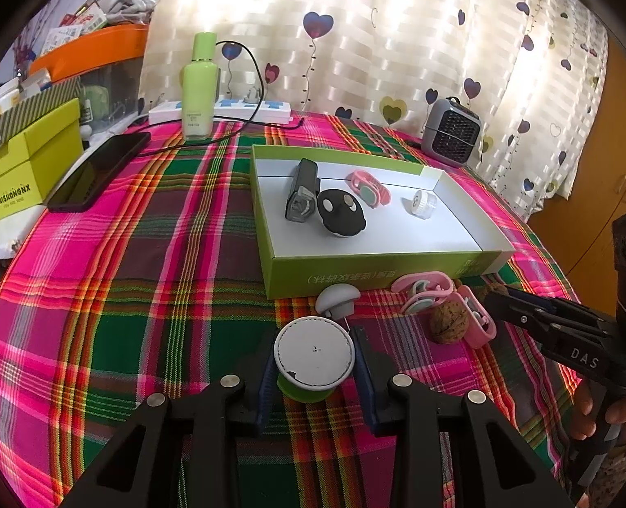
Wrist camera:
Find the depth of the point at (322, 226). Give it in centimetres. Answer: Looks like 20.2 centimetres.
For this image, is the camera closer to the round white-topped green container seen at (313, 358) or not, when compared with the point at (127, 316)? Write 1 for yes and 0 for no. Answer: 1
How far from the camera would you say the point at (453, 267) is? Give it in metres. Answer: Maybe 0.174 metres.
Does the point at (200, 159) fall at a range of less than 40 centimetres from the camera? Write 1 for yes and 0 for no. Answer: 1
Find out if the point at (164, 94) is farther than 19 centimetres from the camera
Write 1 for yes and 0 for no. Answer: 1
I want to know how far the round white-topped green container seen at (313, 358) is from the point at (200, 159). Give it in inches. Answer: Roughly 9.9 inches in a straight line.
